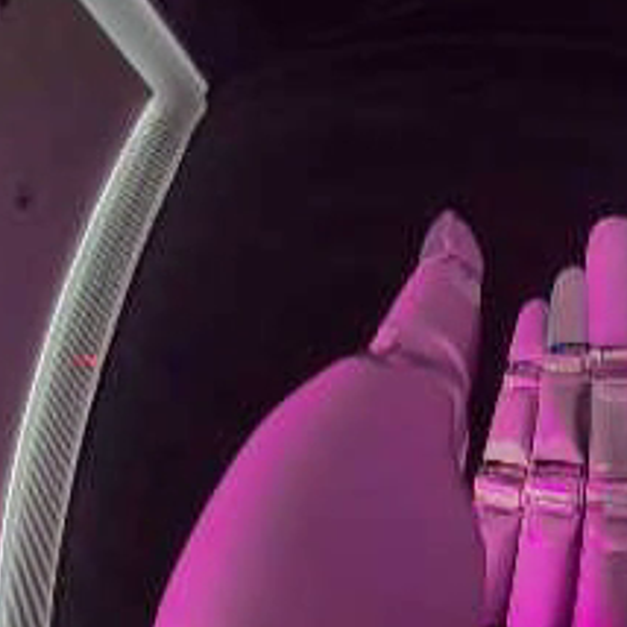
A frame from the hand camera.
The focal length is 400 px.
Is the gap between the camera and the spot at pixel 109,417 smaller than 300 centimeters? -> yes
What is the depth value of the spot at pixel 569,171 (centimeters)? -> about 62 centimeters
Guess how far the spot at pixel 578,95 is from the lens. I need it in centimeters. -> about 66 centimeters
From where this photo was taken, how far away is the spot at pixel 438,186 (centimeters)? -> about 78 centimeters
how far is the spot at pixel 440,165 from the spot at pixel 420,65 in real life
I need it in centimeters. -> about 34 centimeters
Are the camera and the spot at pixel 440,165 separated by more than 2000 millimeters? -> no
